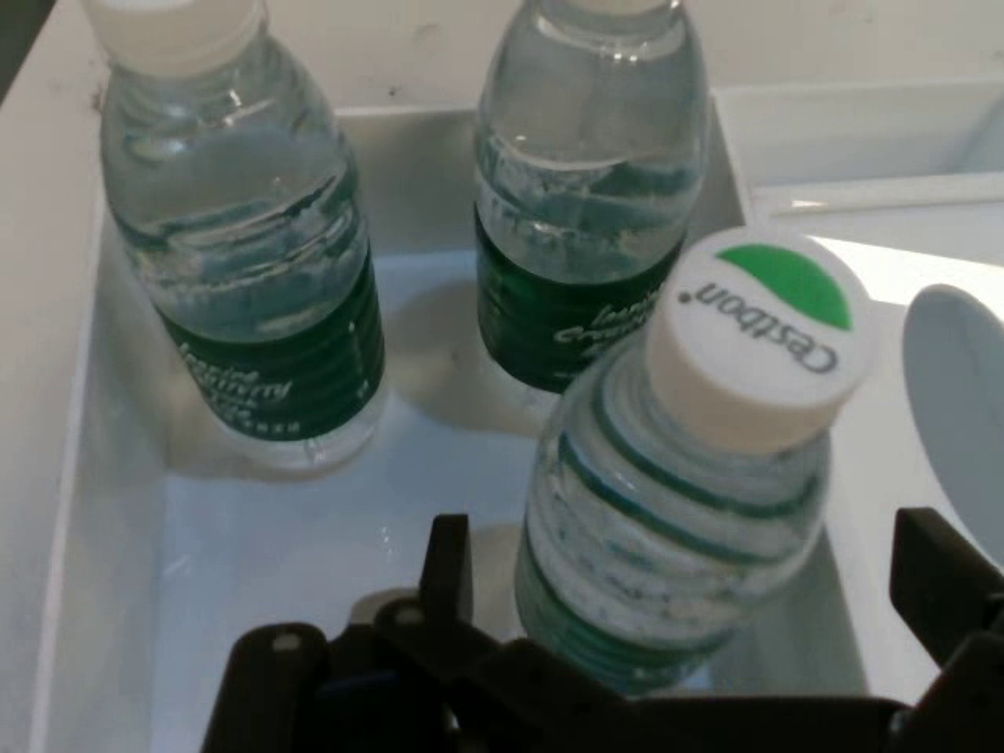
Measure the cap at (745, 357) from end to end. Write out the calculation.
Physical span: about 3.4 cm
Endpoints: (693, 435), (820, 245)
Span in pixels = sqrt((820 - 693)^2 + (435 - 245)^2) = 229 px
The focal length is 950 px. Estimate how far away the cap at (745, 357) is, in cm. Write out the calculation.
Distance = focal length * physical span / span in pixels = 950 * 3.4 / 229 = 14.1 cm
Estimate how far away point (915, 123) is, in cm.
32.8
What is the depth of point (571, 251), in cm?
23.8
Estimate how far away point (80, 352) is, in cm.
25.9
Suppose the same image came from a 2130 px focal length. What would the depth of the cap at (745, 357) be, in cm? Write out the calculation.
Distance = focal length * physical span / span in pixels = 2130 * 3.4 / 229 = 31.6 cm
